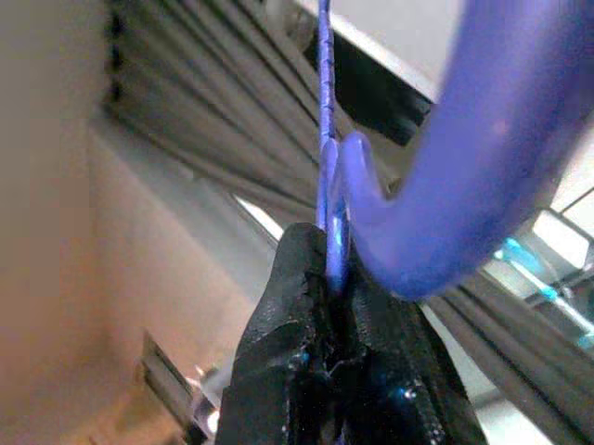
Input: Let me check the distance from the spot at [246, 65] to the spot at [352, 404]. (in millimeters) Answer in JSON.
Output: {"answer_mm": 1084}
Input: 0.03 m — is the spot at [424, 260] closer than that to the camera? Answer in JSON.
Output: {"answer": false}
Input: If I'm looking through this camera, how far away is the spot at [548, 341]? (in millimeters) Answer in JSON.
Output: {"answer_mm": 847}
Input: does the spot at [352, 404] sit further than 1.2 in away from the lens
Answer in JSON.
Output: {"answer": true}
